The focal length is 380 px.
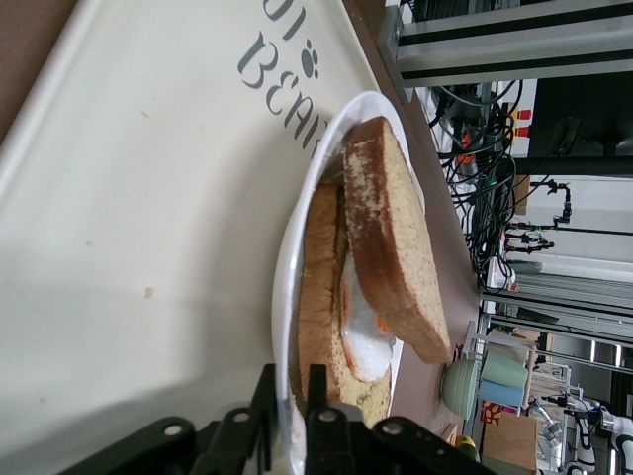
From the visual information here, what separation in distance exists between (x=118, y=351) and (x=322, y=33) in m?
0.194

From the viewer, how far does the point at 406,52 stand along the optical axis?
0.313 metres

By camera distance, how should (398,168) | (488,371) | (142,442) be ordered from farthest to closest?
(488,371) → (398,168) → (142,442)

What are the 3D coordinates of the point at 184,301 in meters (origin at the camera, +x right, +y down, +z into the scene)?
(-0.052, 0.023, 0.148)

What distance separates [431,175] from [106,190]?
1.473 feet

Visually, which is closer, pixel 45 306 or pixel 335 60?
pixel 45 306

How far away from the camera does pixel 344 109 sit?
0.595 ft

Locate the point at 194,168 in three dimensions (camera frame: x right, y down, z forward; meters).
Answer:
(-0.048, -0.028, 0.146)

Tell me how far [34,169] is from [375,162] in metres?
0.119

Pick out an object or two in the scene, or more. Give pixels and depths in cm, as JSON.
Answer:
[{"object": "egg slice", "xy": [366, 332], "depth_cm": 19.1}]

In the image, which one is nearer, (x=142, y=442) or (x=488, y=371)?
(x=142, y=442)

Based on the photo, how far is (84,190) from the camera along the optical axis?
11.0 cm

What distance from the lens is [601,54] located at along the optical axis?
25.7 centimetres

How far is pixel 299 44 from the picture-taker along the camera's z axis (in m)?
0.200

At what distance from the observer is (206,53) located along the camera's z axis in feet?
0.477

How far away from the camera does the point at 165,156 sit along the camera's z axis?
0.134m

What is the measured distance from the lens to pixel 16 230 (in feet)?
0.315
